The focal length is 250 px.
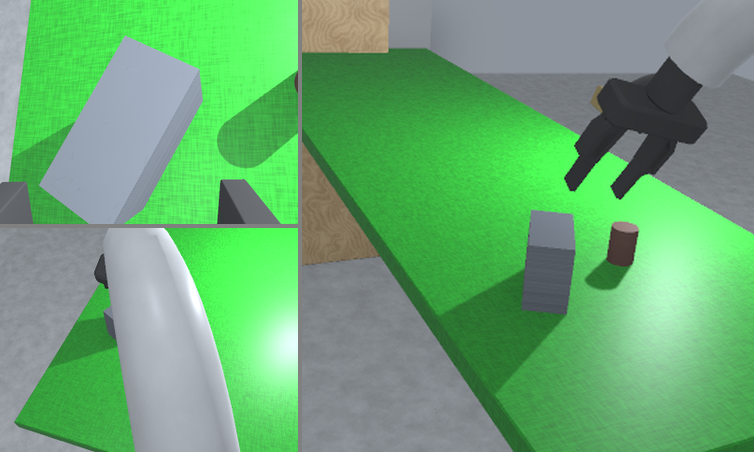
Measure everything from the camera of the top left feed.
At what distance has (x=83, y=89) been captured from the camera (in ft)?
0.865

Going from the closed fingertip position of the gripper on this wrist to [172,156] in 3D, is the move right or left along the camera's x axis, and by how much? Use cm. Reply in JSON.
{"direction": "right", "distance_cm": 2.9}

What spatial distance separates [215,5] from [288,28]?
71mm

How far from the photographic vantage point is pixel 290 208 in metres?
0.200

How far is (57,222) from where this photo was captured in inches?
9.58

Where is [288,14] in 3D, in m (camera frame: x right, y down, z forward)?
(0.129, -0.090, 0.228)

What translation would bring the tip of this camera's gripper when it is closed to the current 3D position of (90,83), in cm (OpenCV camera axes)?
(-5.4, -6.2, 18.1)

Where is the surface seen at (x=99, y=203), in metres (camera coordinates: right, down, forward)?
(-0.030, 0.055, 0.149)

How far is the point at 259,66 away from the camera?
0.226 m

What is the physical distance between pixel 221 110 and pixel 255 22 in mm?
89

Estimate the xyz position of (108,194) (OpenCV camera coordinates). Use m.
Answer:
(-0.024, 0.049, 0.149)

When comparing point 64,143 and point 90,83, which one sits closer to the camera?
point 64,143

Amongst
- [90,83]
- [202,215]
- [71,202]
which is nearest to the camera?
[71,202]

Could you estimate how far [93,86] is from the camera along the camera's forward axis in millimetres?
262

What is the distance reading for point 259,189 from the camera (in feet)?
0.680

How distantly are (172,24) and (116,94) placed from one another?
5.13 inches

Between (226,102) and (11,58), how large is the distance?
1243 mm

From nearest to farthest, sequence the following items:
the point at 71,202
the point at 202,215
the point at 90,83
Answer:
the point at 71,202 < the point at 202,215 < the point at 90,83

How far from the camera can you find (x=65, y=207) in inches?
9.61

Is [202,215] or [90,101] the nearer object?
[90,101]

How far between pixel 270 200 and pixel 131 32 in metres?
0.205

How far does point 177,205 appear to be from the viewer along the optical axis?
0.723ft

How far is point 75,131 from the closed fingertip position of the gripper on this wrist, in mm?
91

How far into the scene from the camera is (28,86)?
281 mm

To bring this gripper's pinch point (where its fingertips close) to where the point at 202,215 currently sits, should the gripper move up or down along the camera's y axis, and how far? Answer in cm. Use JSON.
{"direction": "down", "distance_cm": 5.7}

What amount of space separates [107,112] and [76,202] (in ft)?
0.192
